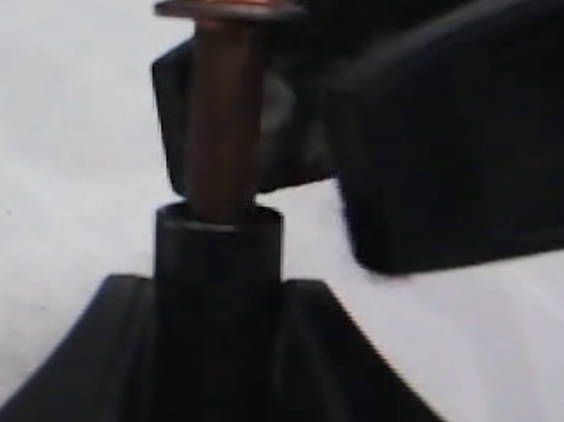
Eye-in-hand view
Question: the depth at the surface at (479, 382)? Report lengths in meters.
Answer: 0.671 m

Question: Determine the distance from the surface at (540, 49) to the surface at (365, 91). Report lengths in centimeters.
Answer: 2.5 cm

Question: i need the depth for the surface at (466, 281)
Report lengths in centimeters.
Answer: 76.1 cm

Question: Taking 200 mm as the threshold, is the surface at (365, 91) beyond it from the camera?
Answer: nope

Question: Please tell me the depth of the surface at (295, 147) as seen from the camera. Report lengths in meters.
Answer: 0.138 m

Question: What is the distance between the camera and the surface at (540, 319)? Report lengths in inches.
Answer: 31.1 in

